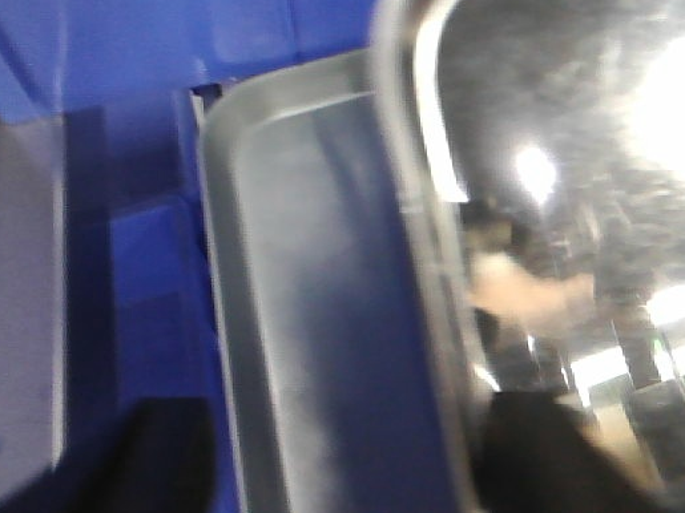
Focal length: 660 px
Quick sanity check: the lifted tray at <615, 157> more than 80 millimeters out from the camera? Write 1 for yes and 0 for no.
1
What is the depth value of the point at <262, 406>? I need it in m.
0.229 meters
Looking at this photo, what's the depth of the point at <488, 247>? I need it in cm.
18.0 centimeters
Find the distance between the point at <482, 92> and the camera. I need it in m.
0.167 meters
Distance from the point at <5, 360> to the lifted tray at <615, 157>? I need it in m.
0.206 meters
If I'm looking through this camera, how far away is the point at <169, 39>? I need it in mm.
259 millimeters
